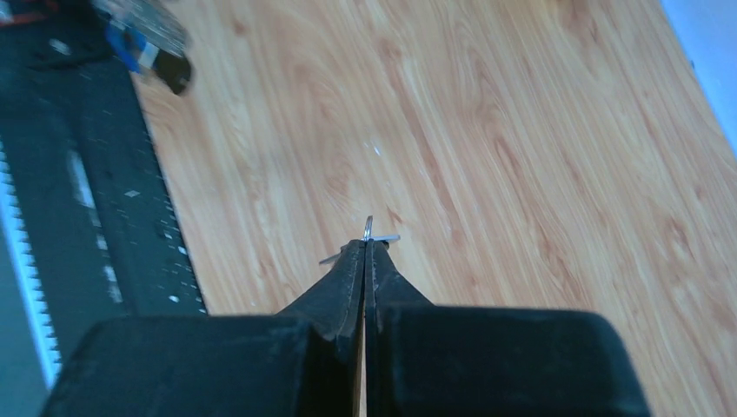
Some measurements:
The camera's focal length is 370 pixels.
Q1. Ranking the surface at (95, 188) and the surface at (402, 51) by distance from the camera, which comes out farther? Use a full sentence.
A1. Between the surface at (95, 188) and the surface at (402, 51), the object deeper in the scene is the surface at (402, 51).

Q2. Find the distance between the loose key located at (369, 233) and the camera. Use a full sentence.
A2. The distance between the lens and the loose key located at (369, 233) is 37.9 centimetres.

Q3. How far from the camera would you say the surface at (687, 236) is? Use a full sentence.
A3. Measured from the camera, the surface at (687, 236) is 47.6 centimetres away.

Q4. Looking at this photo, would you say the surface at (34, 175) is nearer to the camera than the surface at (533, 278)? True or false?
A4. True.

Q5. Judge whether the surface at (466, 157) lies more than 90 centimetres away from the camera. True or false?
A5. False.

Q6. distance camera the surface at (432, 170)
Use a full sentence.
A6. The surface at (432, 170) appears at a camera distance of 41.8 centimetres.

